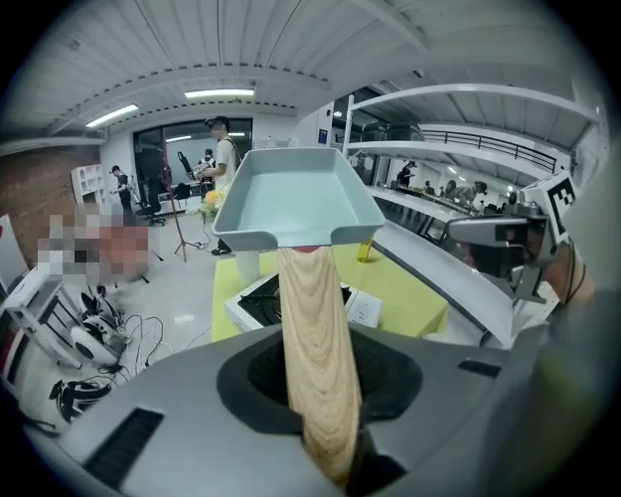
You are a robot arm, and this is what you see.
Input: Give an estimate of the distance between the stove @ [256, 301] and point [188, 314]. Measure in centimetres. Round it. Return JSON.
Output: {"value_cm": 139}
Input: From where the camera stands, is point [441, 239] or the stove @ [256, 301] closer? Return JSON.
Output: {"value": "stove @ [256, 301]"}
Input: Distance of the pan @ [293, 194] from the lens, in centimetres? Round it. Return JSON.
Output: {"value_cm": 20}
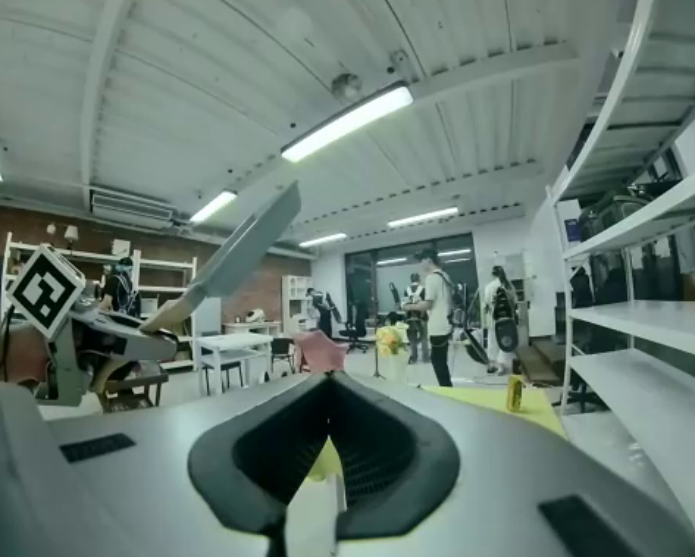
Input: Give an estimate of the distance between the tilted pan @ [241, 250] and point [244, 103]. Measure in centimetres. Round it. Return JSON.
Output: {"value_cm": 207}
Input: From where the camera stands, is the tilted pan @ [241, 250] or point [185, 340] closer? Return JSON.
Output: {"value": "tilted pan @ [241, 250]"}
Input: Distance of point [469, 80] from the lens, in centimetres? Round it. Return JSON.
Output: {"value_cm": 118}
